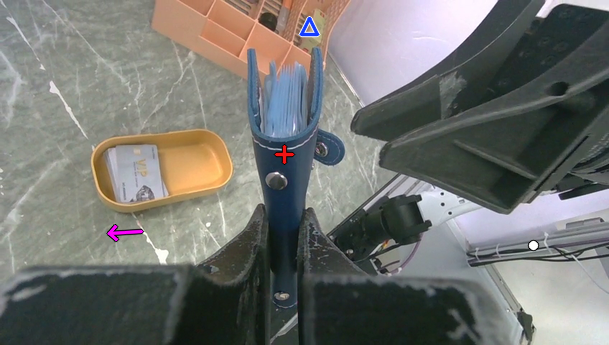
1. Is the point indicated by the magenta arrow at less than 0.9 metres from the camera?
yes
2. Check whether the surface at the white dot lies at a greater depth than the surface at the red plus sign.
yes
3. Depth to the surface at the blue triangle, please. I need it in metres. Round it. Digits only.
0.74
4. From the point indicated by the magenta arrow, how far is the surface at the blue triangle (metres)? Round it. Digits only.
0.61
